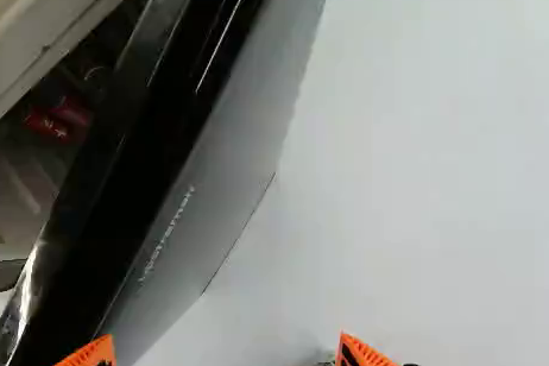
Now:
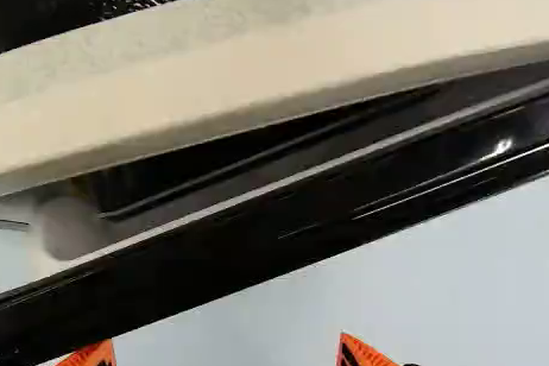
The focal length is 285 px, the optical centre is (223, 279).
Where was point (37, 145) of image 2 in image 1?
out of view
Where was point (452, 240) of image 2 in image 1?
[419, 131]
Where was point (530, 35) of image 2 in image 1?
out of view
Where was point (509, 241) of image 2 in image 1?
[485, 106]
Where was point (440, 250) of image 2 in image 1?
[410, 146]
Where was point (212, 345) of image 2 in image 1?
[217, 327]
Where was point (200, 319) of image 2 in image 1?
[197, 307]
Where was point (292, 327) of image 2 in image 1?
[287, 283]
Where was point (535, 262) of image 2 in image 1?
[524, 115]
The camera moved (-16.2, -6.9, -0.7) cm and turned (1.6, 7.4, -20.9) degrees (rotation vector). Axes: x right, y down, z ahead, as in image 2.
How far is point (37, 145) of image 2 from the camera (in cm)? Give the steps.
In image 1: out of view, so can't triangulate
Depth ≈ 12.4 cm
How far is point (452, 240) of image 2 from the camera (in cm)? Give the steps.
In image 1: (419, 131)
Lens distortion: small
Without the rotation = (419, 131) rotated by (-1.6, -7.4, 20.9) degrees = (402, 218)
Shift in x = 402 - 452 = -50 px
Pixels from centre = 402 - 223 = 179 px
Depth = (focal length × move right - pixels from centre × move ahead) / shift = (285 × (-16.2) - 179 × (-0.7)) / (-50) = (-4617 - (-125.3)) / (-50) = -4491.7 / (-50) = 89.8 cm
